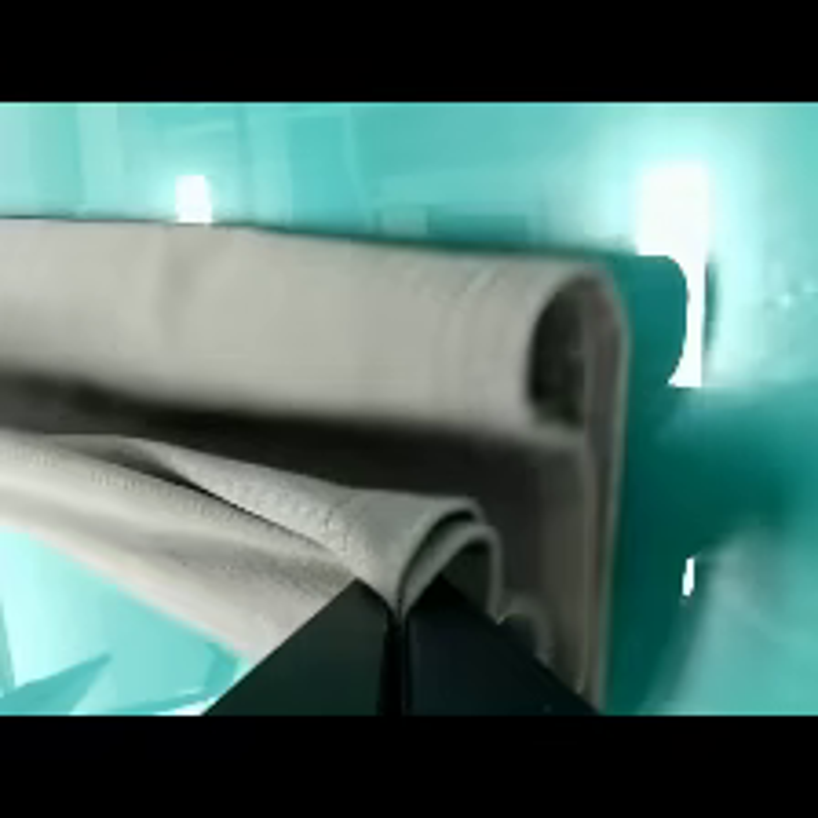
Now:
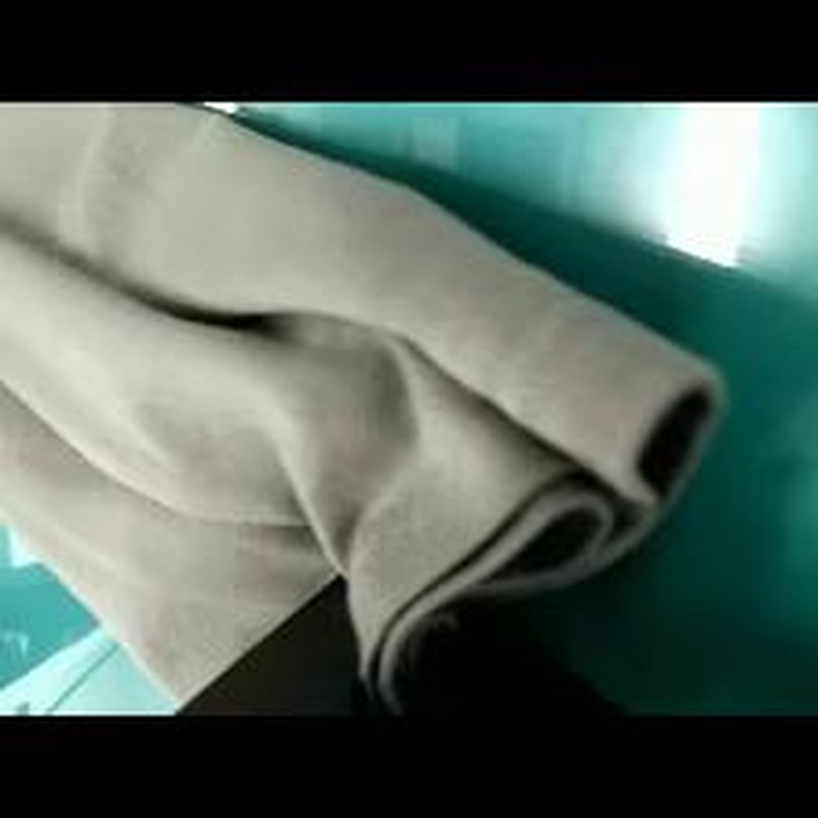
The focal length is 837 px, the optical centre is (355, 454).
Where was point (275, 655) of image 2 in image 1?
on the gripper
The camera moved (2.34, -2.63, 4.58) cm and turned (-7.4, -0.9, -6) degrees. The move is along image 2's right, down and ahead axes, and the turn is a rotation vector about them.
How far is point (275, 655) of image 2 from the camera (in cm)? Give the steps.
Same point in image 1: it moves with the camera, so can't triangulate
Estimated depth ~ 12.0 cm
